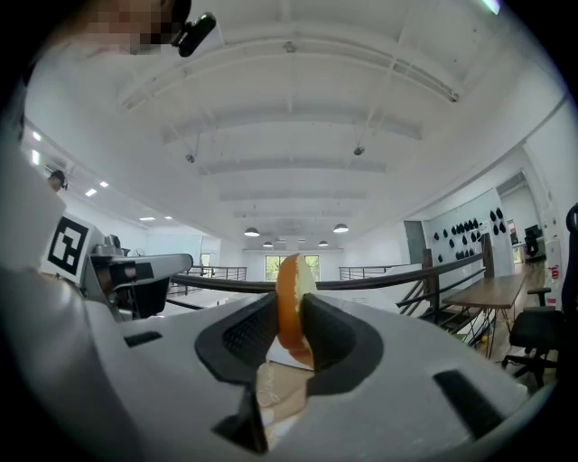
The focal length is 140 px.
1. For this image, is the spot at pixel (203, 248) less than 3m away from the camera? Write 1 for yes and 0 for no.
0
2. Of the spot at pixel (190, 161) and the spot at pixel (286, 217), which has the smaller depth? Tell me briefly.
The nearer one is the spot at pixel (190, 161).
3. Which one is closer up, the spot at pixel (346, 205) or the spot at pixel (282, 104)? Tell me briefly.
That would be the spot at pixel (282, 104).
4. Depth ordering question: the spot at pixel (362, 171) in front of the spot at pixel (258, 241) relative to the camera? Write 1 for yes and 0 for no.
1
